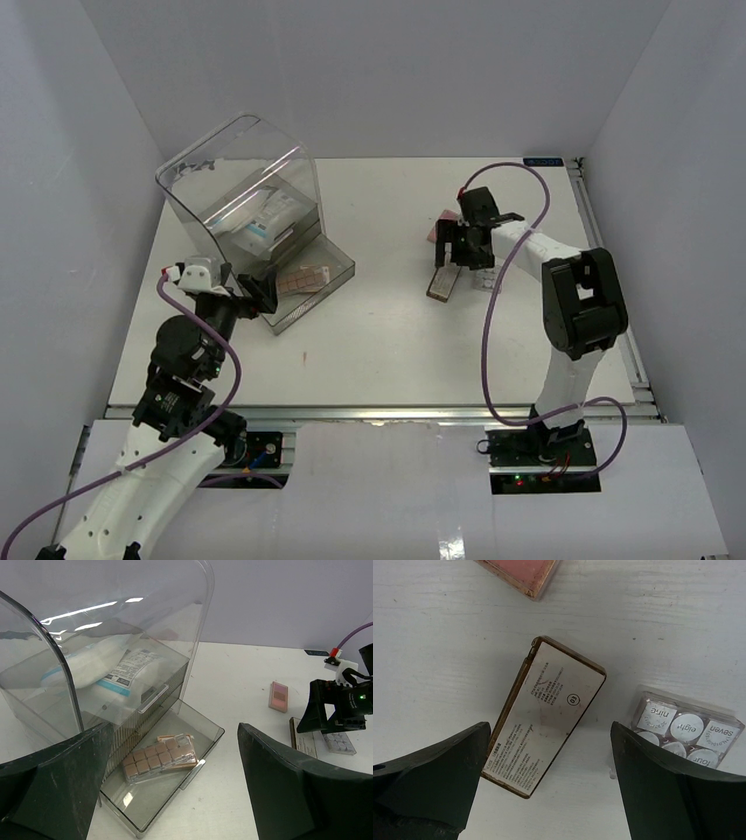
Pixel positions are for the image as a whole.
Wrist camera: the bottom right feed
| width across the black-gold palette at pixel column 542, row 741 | 5.1 cm. |
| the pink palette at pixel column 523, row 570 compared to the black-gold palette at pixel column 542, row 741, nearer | The pink palette. |
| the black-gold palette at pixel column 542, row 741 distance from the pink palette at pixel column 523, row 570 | 11.2 cm. |
